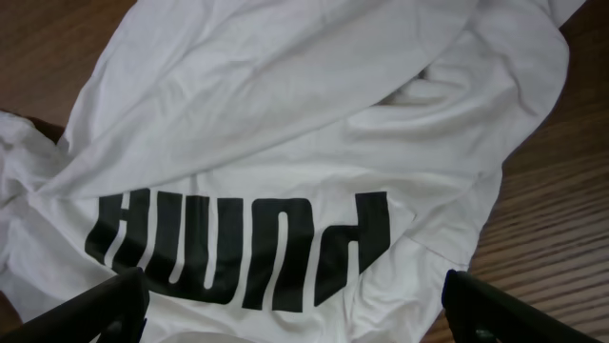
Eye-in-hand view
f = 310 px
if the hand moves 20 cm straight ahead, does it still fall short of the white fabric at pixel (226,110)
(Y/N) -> N
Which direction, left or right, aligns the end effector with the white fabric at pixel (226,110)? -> left
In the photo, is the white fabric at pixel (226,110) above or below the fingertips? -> above
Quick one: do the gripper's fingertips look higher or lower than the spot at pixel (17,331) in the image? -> higher
